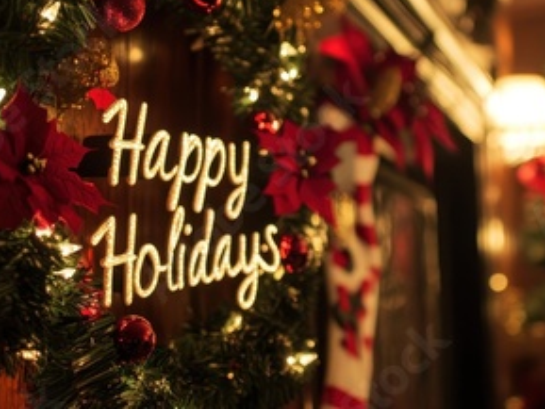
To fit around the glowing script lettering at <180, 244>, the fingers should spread twenty-two centimetres.
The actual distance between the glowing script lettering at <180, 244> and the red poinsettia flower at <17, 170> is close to forty-one centimetres.
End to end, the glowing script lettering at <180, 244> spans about thirty-two centimetres.
